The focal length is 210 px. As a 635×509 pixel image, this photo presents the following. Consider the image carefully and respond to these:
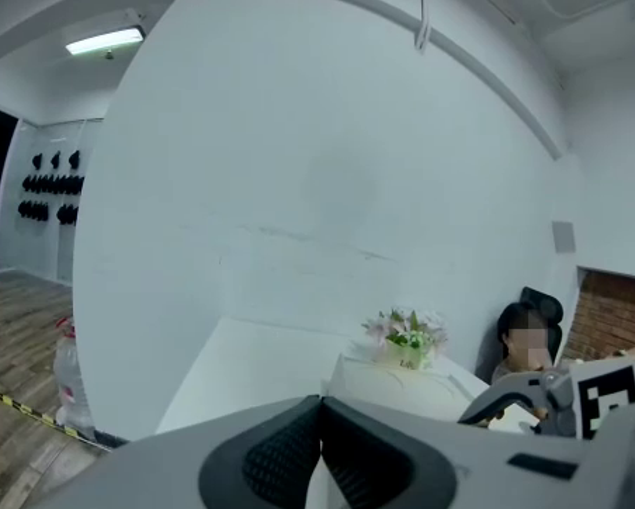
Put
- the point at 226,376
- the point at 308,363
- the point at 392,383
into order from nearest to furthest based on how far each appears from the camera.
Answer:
the point at 392,383
the point at 226,376
the point at 308,363

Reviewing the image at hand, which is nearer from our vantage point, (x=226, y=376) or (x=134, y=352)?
(x=226, y=376)

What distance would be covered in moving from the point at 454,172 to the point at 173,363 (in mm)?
1257

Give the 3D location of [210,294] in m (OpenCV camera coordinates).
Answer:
(-0.328, 0.114, 0.599)

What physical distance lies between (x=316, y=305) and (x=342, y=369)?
352 millimetres

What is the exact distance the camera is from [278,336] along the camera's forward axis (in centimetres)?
56.4

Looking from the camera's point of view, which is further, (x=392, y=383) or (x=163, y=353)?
(x=163, y=353)

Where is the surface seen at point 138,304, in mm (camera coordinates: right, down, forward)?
(-575, 136, 550)

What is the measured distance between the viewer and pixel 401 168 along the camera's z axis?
0.71 m

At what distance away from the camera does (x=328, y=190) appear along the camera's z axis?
2.175 ft

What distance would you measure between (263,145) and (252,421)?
2.289ft

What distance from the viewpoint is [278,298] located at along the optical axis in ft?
2.10

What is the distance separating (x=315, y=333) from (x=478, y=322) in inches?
31.56

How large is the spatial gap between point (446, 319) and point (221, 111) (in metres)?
1.12

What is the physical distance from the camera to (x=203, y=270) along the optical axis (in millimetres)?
595

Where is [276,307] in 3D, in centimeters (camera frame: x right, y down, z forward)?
(-13.1, 16.3, 64.0)

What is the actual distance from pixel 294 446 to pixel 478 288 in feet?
3.45

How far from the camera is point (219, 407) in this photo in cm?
24.8

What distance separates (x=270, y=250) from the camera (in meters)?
0.63

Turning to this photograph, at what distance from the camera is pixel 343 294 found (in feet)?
2.24

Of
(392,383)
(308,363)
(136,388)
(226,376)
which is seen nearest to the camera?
(392,383)

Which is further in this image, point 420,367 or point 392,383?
point 420,367

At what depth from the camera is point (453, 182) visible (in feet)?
2.49
